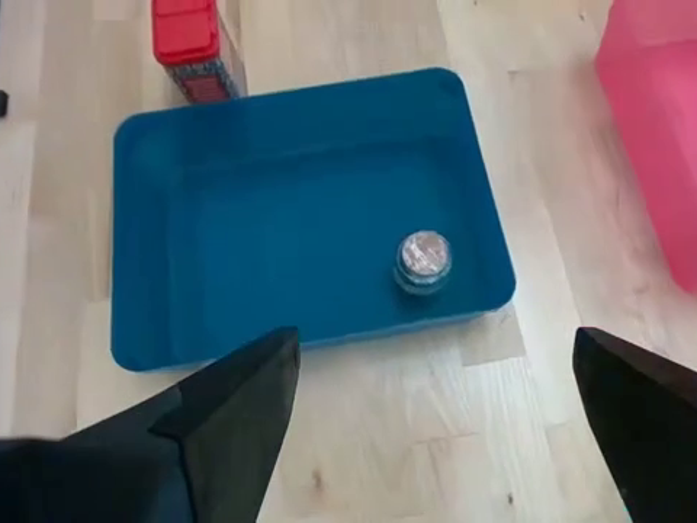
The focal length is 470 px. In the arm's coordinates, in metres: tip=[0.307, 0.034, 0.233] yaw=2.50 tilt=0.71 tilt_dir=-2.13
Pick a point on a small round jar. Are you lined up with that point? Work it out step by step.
Small round jar: at (424, 253)
Going straight down, the gripper lands at: (431, 406)
Error right in the picture ≈ -0.002 m
Error up in the picture ≈ 0.092 m
Picture right, in the arm's axes = (cos(yaw), sin(yaw)) = (cos(2.50), sin(2.50)) = (-0.801, 0.598)
Picture up, in the arm's axes = (-sin(yaw), cos(yaw)) = (-0.598, -0.801)
Move = error right · picture right + error up · picture up = -0.002 · (-0.801, 0.598) + 0.092 · (-0.598, -0.801) = (-0.053, -0.075) m
New position = tip + move = (0.307, 0.034) + (-0.053, -0.075) = (0.254, -0.041) m
Distance to move = √((-0.053)² + (-0.075)²) = 0.092 m
Lined up (within 0.02 m)? 0.092 ≥ 0.02, so no
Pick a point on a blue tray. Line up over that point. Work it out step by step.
Blue tray: at (279, 186)
Going straight down, the gripper lands at: (431, 406)
Error right in the picture ≈ -0.122 m
Error up in the picture ≈ 0.173 m
Picture right, in the arm's axes = (cos(yaw), sin(yaw)) = (cos(2.50), sin(2.50)) = (-0.801, 0.598)
Picture up, in the arm's axes = (-sin(yaw), cos(yaw)) = (-0.598, -0.801)
Move = error right · picture right + error up · picture up = -0.122 · (-0.801, 0.598) + 0.173 · (-0.598, -0.801) = (-0.006, -0.212) m
New position = tip + move = (0.307, 0.034) + (-0.006, -0.212) = (0.301, -0.178) m
Distance to move = √((-0.006)² + (-0.212)²) = 0.212 m
Lined up to begin with (within 0.02 m)? 0.212 ≥ 0.02, so no
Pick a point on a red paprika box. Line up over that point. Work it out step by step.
Red paprika box: at (192, 38)
Going straight down, the gripper lands at: (431, 406)
Error right in the picture ≈ -0.168 m
Error up in the picture ≈ 0.249 m
Picture right, in the arm's axes = (cos(yaw), sin(yaw)) = (cos(2.50), sin(2.50)) = (-0.801, 0.598)
Picture up, in the arm's axes = (-sin(yaw), cos(yaw)) = (-0.598, -0.801)
Move = error right · picture right + error up · picture up = -0.168 · (-0.801, 0.598) + 0.249 · (-0.598, -0.801) = (-0.014, -0.300) m
New position = tip + move = (0.307, 0.034) + (-0.014, -0.300) = (0.293, -0.266) m
Distance to move = √((-0.014)² + (-0.300)²) = 0.300 m
Lined up to begin with (within 0.02 m)? 0.300 ≥ 0.02, so no
